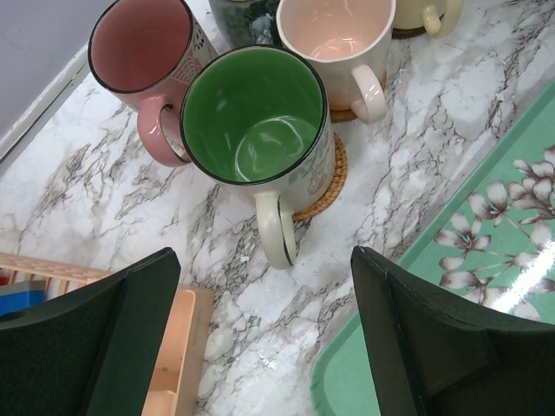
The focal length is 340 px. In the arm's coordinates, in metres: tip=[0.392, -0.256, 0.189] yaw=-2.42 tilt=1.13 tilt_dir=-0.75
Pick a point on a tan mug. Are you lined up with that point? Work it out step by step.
Tan mug: pixel (414, 13)
Going straight down, the gripper lands at: (311, 277)
Error right in the picture ≈ 0.108 m
Error up in the picture ≈ 0.234 m
Picture right, in the arm's axes = (cos(yaw), sin(yaw)) = (cos(-2.42), sin(-2.42)) = (-0.751, -0.661)
Picture up, in the arm's axes = (-sin(yaw), cos(yaw)) = (0.661, -0.751)
Move = error right × picture right + error up × picture up = 0.108 × (-0.751, -0.661) + 0.234 × (0.661, -0.751) = (0.074, -0.247) m
New position = tip + move = (0.392, -0.256) + (0.074, -0.247) = (0.466, -0.503) m
Length of the move = √(0.074² + (-0.247)²) = 0.258 m
Lined up (within 0.02 m)? 0.258 ≥ 0.02, so no
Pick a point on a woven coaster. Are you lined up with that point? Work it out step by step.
Woven coaster: pixel (340, 175)
Going straight down, the gripper lands at: (311, 277)
Error right in the picture ≈ 0.031 m
Error up in the picture ≈ 0.093 m
Picture right, in the arm's axes = (cos(yaw), sin(yaw)) = (cos(-2.42), sin(-2.42)) = (-0.751, -0.661)
Picture up, in the arm's axes = (-sin(yaw), cos(yaw)) = (0.661, -0.751)
Move = error right × picture right + error up × picture up = 0.031 × (-0.751, -0.661) + 0.093 × (0.661, -0.751) = (0.038, -0.090) m
New position = tip + move = (0.392, -0.256) + (0.038, -0.090) = (0.430, -0.346) m
Length of the move = √(0.038² + (-0.090)²) = 0.098 m
Lined up (within 0.02 m)? 0.098 ≥ 0.02, so no
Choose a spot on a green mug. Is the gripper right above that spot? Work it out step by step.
Green mug: pixel (257, 132)
Going straight down, the gripper lands at: (311, 277)
Error right in the picture ≈ -0.046 m
Error up in the picture ≈ 0.136 m
Picture right, in the arm's axes = (cos(yaw), sin(yaw)) = (cos(-2.42), sin(-2.42)) = (-0.751, -0.661)
Picture up, in the arm's axes = (-sin(yaw), cos(yaw)) = (0.661, -0.751)
Move = error right × picture right + error up × picture up = -0.046 × (-0.751, -0.661) + 0.136 × (0.661, -0.751) = (0.124, -0.072) m
New position = tip + move = (0.392, -0.256) + (0.124, -0.072) = (0.516, -0.328) m
Length of the move = √(0.124² + (-0.072)²) = 0.143 m
Lined up (within 0.02 m)? 0.143 ≥ 0.02, so no
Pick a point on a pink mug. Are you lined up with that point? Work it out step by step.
Pink mug: pixel (149, 45)
Going straight down, the gripper lands at: (311, 277)
Error right in the picture ≈ -0.114 m
Error up in the picture ≈ 0.181 m
Picture right, in the arm's axes = (cos(yaw), sin(yaw)) = (cos(-2.42), sin(-2.42)) = (-0.751, -0.661)
Picture up, in the arm's axes = (-sin(yaw), cos(yaw)) = (0.661, -0.751)
Move = error right × picture right + error up × picture up = -0.114 × (-0.751, -0.661) + 0.181 × (0.661, -0.751) = (0.205, -0.061) m
New position = tip + move = (0.392, -0.256) + (0.205, -0.061) = (0.597, -0.317) m
Length of the move = √(0.205² + (-0.061)²) = 0.214 m
Lined up (within 0.02 m)? 0.214 ≥ 0.02, so no
